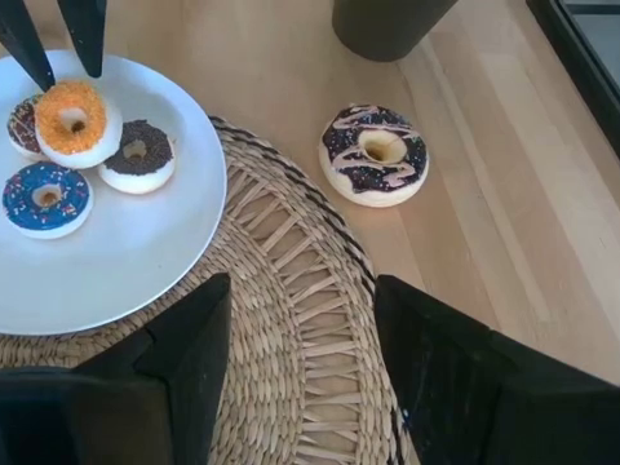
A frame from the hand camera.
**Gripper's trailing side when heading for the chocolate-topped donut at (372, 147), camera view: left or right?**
Left

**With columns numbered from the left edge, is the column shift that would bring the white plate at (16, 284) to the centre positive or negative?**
Positive

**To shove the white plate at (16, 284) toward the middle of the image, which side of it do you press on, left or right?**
Left

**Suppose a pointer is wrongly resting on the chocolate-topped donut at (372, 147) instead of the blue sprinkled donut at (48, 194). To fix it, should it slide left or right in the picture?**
Left

